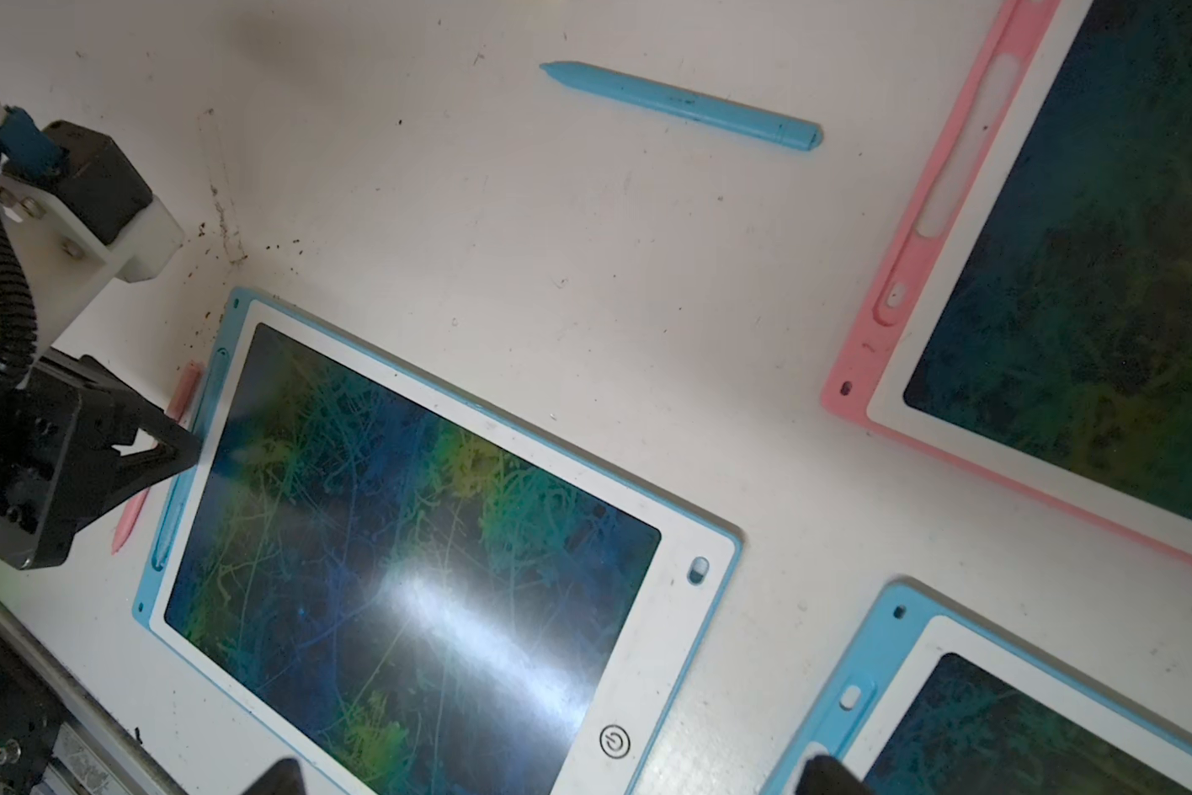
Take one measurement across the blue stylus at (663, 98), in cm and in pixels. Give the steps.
Physical size ≈ 12.2 cm
Edge pixels: (541, 66), (821, 140)
Size in the image = √((821 − 541)² + (140 − 66)²) = 290 px
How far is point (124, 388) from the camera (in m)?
0.25
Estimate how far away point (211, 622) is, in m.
0.31
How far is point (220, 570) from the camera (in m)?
0.31
